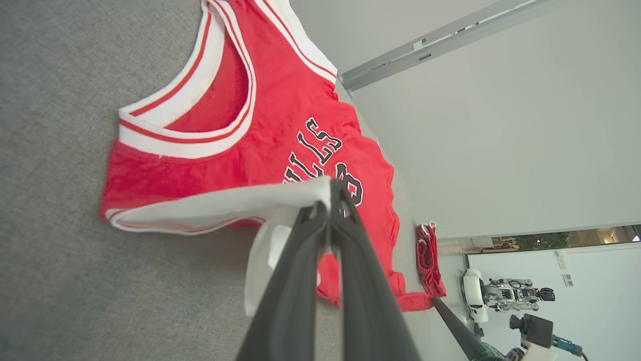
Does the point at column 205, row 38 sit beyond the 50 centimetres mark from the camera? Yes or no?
no
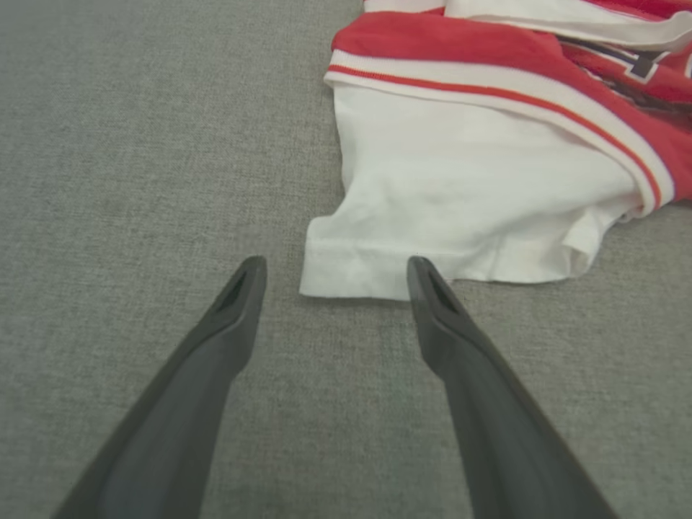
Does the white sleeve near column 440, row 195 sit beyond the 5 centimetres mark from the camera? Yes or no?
yes
